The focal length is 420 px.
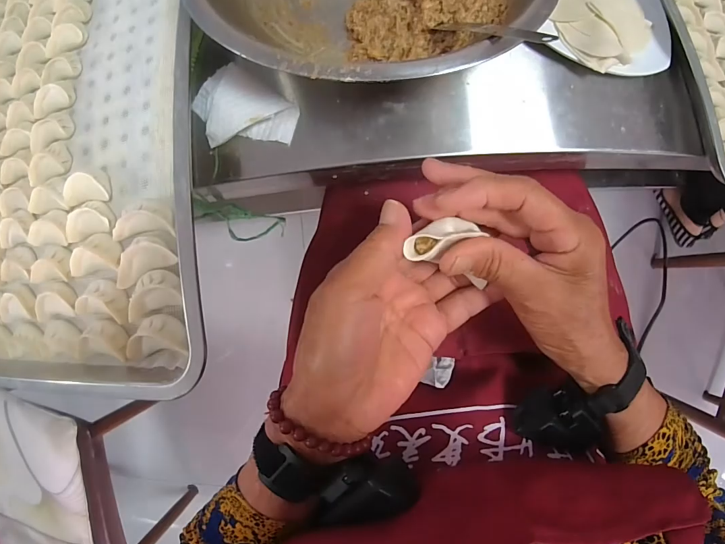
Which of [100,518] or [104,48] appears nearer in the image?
[104,48]

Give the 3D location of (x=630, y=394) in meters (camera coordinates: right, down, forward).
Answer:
(0.173, 0.077, 0.217)

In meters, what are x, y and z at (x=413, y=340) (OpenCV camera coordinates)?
(0.030, 0.040, 0.240)

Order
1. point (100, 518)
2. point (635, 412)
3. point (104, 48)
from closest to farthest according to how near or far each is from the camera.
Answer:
1. point (635, 412)
2. point (104, 48)
3. point (100, 518)

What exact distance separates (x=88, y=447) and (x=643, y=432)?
2.379 feet

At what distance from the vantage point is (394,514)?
20.8 cm

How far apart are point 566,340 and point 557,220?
0.07m

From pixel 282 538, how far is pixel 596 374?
0.738 ft

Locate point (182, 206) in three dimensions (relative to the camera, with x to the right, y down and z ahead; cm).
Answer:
(-11.8, -4.4, 25.3)

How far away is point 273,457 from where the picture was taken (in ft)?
0.71

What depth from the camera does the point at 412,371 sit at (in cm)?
23.0

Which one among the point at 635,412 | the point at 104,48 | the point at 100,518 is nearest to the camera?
the point at 635,412

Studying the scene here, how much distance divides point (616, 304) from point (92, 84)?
0.56 meters

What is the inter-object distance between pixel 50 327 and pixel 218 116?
0.789 feet

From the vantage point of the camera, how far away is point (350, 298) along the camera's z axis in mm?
204

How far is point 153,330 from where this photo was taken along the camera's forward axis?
0.28 metres

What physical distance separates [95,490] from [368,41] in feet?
2.48

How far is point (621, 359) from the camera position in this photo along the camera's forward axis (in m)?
0.21

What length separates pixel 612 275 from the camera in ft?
1.22

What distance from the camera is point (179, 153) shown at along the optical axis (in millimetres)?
253

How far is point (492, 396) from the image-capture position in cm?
27.2
